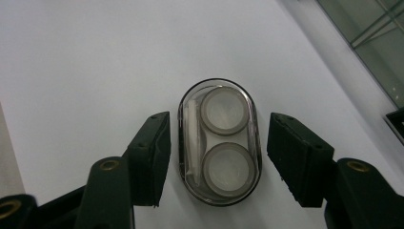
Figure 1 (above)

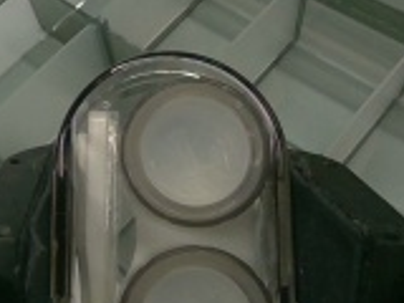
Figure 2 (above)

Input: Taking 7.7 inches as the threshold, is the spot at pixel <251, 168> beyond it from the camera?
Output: nope
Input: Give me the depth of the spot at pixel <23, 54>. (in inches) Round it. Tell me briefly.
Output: About 10 inches.
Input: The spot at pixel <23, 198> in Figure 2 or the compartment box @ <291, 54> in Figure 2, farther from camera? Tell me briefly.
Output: The compartment box @ <291, 54> in Figure 2, I'd say.
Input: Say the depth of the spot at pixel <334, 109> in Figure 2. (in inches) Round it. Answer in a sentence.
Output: It's roughly 9 inches from the lens.
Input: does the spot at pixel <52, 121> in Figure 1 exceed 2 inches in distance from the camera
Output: yep
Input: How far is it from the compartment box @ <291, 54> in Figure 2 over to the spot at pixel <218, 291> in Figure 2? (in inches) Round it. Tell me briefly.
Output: Looks like 7 inches.
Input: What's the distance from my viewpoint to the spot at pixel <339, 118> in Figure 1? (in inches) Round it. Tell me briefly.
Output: Approximately 5 inches.
